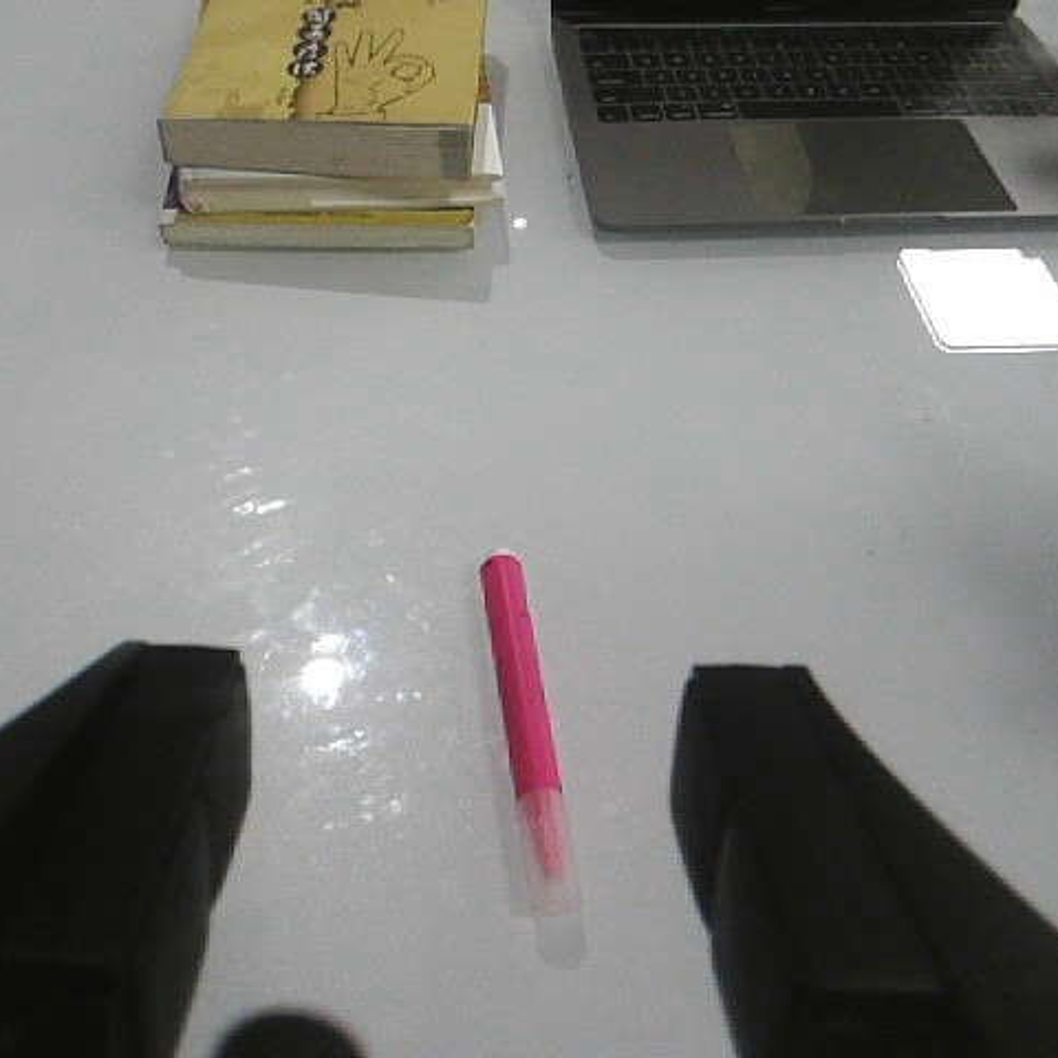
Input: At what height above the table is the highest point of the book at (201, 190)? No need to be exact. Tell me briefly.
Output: It reaches 35 mm.
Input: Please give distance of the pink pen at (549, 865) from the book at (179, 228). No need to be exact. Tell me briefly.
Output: ~349 mm
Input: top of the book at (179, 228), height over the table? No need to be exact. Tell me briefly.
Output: It reaches 15 mm.
